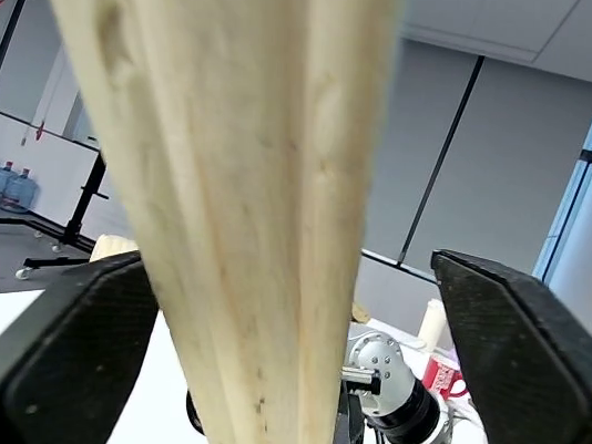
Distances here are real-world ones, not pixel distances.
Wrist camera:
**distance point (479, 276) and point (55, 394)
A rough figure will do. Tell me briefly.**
About 8 centimeters apart.

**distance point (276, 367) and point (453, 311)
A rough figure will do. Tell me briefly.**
About 5 centimeters apart.

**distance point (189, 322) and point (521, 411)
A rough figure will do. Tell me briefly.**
About 6 centimeters apart.

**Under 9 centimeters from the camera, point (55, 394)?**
yes

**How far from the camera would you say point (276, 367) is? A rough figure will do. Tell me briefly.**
7 centimeters.

